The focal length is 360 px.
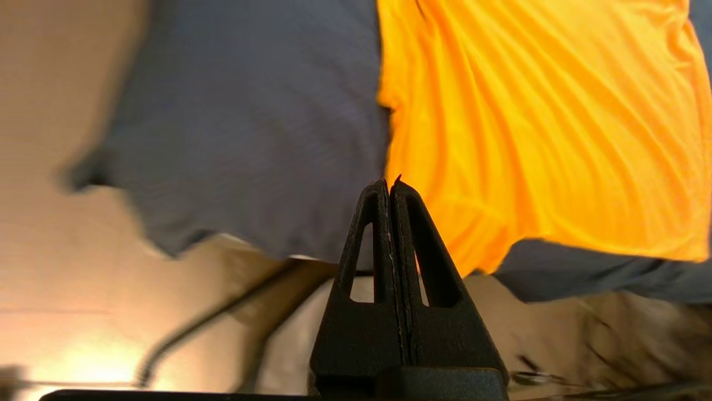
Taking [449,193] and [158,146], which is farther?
[449,193]

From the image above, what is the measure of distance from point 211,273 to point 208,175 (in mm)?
640

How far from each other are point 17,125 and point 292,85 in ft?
2.704

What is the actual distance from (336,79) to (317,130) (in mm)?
53

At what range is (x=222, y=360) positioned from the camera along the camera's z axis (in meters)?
0.882

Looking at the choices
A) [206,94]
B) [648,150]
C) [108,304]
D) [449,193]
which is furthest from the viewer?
[108,304]

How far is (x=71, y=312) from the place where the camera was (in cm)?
79.3

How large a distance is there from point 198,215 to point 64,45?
78.9 centimetres

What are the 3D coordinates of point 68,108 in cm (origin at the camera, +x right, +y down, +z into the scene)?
(-65.9, -22.1, 81.8)

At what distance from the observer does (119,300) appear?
826 mm

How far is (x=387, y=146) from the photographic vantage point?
37.3 cm

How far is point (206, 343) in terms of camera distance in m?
0.877

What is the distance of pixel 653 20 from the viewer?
0.542 meters

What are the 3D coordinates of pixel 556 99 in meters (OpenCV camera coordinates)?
(0.263, -0.139, 0.472)

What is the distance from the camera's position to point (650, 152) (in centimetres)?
51.5

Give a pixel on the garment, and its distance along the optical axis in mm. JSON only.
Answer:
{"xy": [534, 123], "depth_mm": 459}

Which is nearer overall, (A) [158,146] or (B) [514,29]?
(A) [158,146]

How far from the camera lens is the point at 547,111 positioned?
46.5 centimetres
